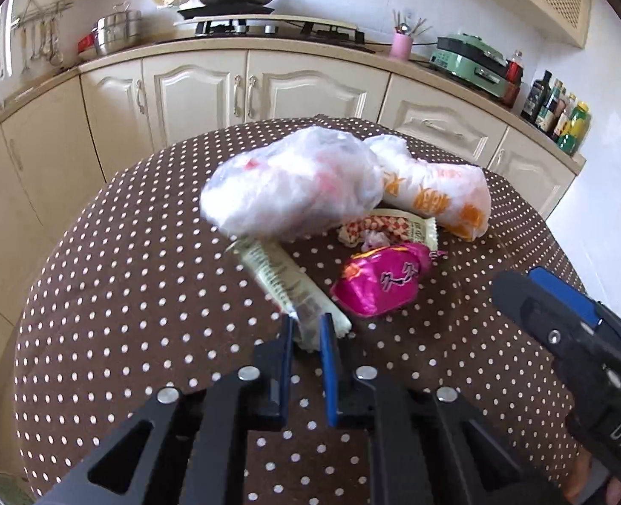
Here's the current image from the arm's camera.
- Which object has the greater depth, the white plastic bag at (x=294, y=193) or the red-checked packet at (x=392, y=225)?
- The red-checked packet.
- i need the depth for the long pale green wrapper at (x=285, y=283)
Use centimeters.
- 13.5 cm.
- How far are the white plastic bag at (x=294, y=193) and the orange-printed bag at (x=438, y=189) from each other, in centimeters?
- 10.9 cm.
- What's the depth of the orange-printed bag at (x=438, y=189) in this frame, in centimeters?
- 16.9 cm.
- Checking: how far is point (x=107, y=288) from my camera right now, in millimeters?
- 123 mm.
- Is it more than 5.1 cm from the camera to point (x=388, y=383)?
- Yes.
